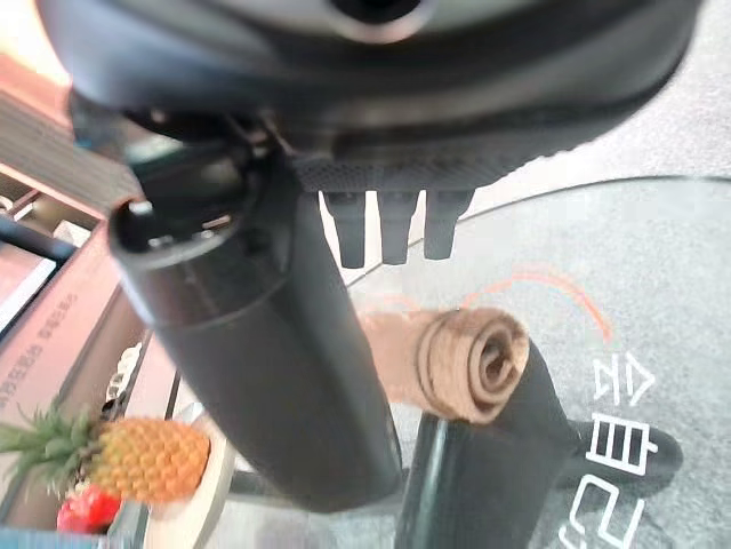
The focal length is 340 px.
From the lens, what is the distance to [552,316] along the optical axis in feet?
0.693

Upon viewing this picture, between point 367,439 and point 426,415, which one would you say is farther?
point 426,415

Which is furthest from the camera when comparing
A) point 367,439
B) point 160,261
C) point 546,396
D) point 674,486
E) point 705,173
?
point 705,173

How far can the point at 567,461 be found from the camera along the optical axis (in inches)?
6.74

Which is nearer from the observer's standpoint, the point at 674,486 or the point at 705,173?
the point at 674,486

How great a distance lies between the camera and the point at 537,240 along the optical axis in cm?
24.3

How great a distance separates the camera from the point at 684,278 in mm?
162

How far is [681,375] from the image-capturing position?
0.489 ft

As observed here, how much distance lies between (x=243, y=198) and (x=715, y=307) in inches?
7.89

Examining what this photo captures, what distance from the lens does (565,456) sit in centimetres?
17.3

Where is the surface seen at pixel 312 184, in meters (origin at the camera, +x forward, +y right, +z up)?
(0.070, -0.010, 0.021)

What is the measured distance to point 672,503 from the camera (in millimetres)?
135

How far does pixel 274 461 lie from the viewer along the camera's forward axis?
0.069m

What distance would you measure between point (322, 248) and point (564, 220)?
226 millimetres

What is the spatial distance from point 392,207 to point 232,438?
75 millimetres

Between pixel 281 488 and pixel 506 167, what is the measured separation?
8.2 cm

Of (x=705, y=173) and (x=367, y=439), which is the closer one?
(x=367, y=439)

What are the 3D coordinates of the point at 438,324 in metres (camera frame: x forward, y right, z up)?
(0.188, 0.041, -0.022)

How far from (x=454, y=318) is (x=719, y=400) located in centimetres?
11.2

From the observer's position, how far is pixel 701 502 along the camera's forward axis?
0.128 meters

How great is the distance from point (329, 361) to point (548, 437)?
176mm

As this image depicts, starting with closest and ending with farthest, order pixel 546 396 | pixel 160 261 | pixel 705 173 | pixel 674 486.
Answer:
pixel 160 261 < pixel 674 486 < pixel 546 396 < pixel 705 173

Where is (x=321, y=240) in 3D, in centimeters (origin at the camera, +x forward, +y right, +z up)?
(6.1, -0.8, 0.8)
